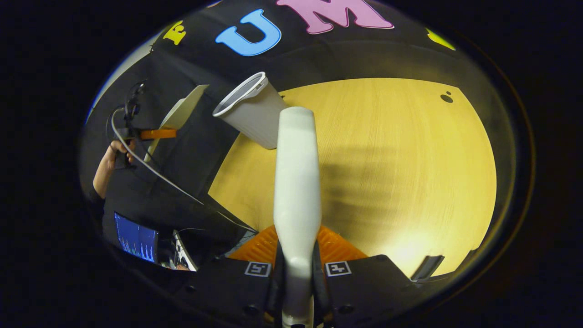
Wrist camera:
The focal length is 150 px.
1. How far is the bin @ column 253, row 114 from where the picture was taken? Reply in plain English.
Seen from the camera, the bin @ column 253, row 114 lies at a depth of 39.5 centimeters.
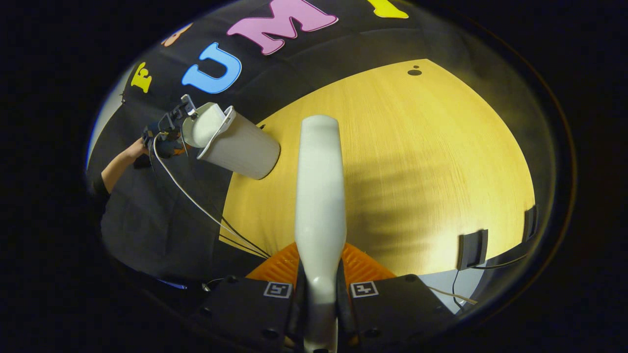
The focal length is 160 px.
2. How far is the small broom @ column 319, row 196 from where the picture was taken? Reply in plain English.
Seen from the camera, the small broom @ column 319, row 196 lies at a depth of 10.9 centimeters.
